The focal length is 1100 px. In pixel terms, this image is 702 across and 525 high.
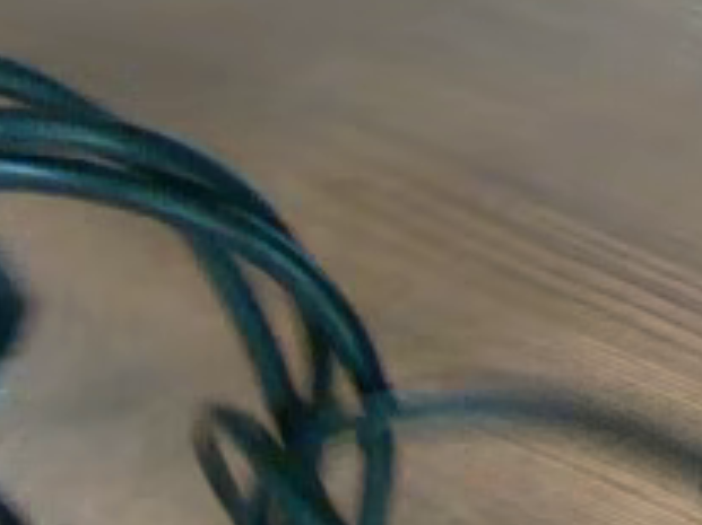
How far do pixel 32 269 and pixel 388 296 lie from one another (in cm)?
15.8

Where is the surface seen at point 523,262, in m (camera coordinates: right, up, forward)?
(0.076, 0.000, 0.477)

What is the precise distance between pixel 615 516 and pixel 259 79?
0.909 ft

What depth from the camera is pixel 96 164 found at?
17.1 cm

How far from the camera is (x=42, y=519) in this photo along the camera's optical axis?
45.1 cm

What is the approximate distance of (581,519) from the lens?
1.348 ft

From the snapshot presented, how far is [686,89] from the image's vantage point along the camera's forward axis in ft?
1.688

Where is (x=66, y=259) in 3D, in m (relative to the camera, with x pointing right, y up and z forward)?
(-0.122, 0.000, 0.517)

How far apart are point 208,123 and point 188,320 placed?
0.350 feet

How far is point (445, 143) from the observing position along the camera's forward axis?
51.9 cm

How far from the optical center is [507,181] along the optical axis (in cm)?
50.2

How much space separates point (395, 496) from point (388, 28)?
0.247 m

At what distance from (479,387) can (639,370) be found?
0.066 meters

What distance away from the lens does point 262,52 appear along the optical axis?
0.567 metres

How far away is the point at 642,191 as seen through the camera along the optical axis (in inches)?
19.18

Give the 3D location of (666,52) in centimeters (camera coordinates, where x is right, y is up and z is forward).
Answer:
(15.4, 10.3, 52.8)

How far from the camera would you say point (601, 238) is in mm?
477
